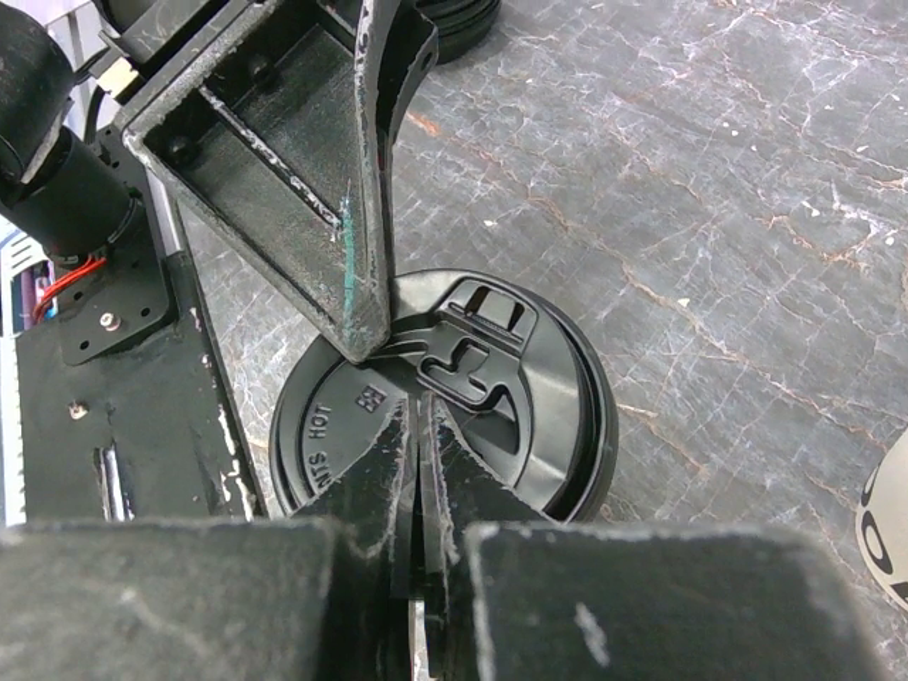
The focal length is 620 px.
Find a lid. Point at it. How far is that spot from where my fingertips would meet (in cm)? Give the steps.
Where the fingertips would meet: pixel (420, 411), depth ≈ 15.0 cm
Lid: pixel (485, 346), depth ≈ 16.5 cm
Ahead = object depth - fingertip depth = 16.5 - 15.0 = 1.5 cm
Right of the fingertips ≈ 1.7 cm
Down from the fingertips ≈ -1.6 cm
Total distance = √(ahead² + right² + down²) = √(1.5² + 1.7² + (-1.6)²) = 2.8 cm
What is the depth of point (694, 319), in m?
0.271
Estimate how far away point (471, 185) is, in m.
0.342
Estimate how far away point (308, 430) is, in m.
0.168
